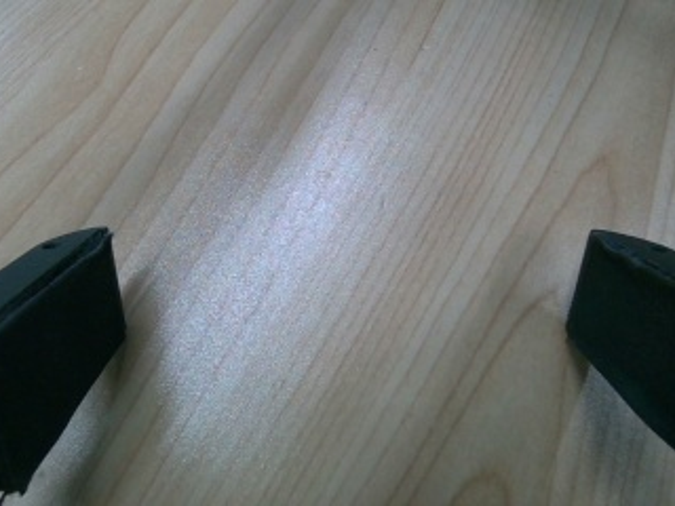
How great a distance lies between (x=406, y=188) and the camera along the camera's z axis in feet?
0.430

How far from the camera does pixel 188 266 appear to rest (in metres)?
0.121

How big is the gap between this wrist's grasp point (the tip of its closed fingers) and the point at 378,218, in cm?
2.1

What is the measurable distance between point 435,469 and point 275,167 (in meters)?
0.089

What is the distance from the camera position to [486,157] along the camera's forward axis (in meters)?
0.135

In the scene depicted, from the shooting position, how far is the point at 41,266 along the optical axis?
70 mm

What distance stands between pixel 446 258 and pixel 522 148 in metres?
0.043

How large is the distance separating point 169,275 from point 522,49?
5.12 inches

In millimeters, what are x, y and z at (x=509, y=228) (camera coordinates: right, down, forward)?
(47, -7, 128)

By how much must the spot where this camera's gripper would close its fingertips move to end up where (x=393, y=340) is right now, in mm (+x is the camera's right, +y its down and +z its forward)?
(9, 20, 4)

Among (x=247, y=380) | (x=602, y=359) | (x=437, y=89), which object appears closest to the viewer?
(x=602, y=359)

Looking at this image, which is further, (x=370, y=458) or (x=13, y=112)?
(x=13, y=112)

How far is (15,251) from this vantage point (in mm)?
122

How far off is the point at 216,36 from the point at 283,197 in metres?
0.063

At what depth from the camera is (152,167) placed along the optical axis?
0.431ft

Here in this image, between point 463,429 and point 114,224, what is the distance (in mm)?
106

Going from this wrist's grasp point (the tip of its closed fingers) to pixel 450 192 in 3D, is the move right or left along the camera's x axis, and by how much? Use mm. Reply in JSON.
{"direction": "right", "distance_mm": 27}

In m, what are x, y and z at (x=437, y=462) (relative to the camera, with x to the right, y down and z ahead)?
(0.023, 0.049, 0.107)

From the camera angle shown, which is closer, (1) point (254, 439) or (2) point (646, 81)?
(1) point (254, 439)

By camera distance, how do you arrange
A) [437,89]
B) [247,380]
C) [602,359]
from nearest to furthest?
[602,359]
[247,380]
[437,89]

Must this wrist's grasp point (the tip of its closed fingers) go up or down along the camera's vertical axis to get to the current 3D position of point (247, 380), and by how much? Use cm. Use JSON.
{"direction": "down", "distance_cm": 2.9}

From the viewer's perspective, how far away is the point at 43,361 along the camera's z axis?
0.215ft

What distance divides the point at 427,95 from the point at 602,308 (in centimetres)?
8.4

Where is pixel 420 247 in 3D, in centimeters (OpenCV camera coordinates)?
(2.2, -0.1, 12.5)

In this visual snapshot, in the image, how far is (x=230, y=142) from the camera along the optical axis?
13.5 cm

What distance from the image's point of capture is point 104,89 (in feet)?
0.461
